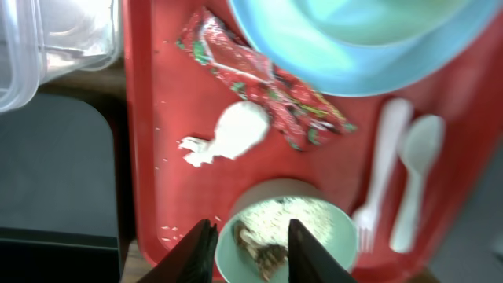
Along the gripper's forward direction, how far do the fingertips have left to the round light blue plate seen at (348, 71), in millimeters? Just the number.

128

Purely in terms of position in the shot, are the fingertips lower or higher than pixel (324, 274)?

higher

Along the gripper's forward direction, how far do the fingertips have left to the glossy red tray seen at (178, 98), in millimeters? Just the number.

127

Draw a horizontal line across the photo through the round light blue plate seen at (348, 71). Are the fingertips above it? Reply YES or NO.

NO

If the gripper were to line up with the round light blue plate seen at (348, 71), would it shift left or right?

right

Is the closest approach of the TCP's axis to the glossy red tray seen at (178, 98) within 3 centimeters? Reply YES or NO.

NO

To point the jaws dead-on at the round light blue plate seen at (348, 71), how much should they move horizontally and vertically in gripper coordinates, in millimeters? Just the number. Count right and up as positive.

[75, 35]

